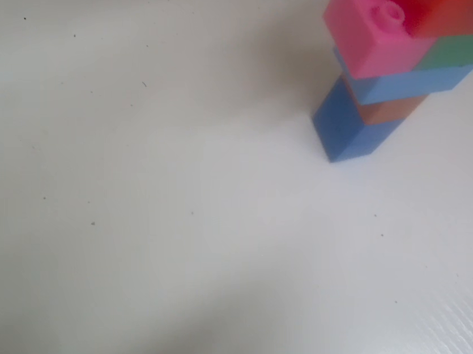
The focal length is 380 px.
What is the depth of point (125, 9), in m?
0.227
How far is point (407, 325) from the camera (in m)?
0.198
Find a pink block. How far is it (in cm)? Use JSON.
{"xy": [364, 18], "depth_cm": 14.5}
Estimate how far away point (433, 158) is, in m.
0.247
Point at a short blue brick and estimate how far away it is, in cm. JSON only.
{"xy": [349, 138], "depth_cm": 20.8}
